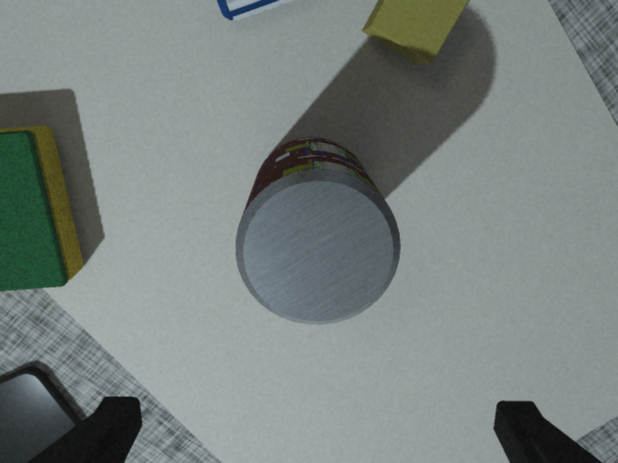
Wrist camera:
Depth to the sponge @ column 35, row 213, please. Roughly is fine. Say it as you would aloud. two hundred ninety-four millimetres
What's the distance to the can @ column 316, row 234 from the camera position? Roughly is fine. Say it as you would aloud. two hundred nineteen millimetres
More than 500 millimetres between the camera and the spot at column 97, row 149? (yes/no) no
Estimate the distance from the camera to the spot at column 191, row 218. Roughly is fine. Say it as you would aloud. three hundred thirty millimetres
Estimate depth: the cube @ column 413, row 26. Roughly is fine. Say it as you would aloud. two hundred sixty-one millimetres
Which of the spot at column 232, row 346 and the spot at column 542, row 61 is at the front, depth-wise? the spot at column 542, row 61
